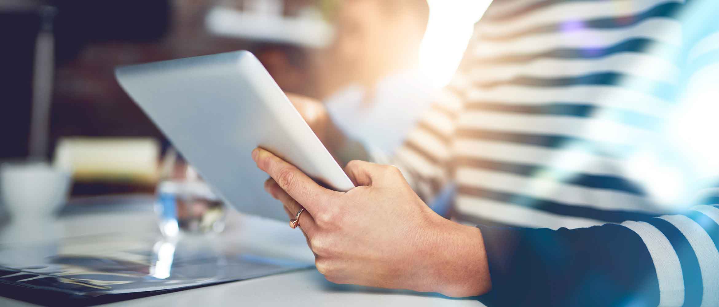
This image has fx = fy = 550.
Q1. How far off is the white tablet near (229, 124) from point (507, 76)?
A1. Approximately 49.7 cm

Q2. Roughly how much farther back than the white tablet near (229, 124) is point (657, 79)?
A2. Approximately 18.4 cm

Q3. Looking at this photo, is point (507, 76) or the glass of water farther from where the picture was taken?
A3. Point (507, 76)

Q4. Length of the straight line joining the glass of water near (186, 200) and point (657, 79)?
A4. Approximately 51.6 cm

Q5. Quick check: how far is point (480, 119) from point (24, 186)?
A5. Approximately 58.5 cm

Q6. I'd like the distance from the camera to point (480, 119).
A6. Approximately 78.6 cm

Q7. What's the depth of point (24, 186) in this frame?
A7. Approximately 62.0 cm

